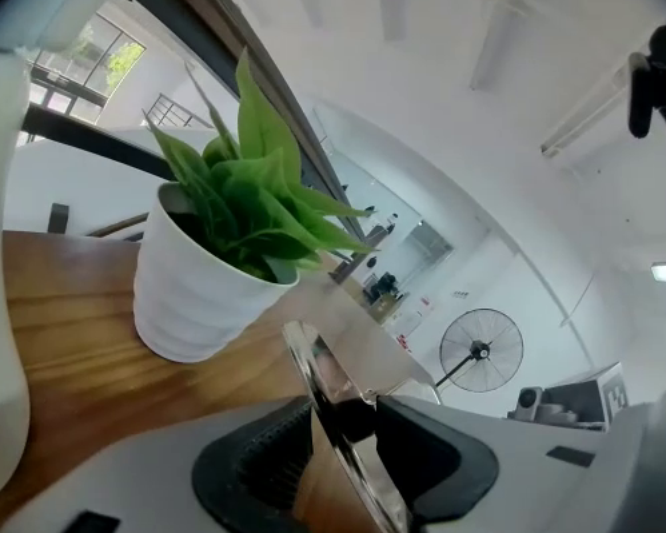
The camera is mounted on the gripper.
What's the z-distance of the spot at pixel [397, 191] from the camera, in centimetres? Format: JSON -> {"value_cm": 387.0}
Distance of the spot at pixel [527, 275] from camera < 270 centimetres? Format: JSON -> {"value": true}
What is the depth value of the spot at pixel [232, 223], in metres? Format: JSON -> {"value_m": 0.107}
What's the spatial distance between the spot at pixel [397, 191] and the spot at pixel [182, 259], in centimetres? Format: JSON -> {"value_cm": 429.3}
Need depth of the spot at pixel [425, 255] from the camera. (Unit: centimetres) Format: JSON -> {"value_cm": 614.9}
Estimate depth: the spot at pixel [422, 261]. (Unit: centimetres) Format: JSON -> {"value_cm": 618.0}
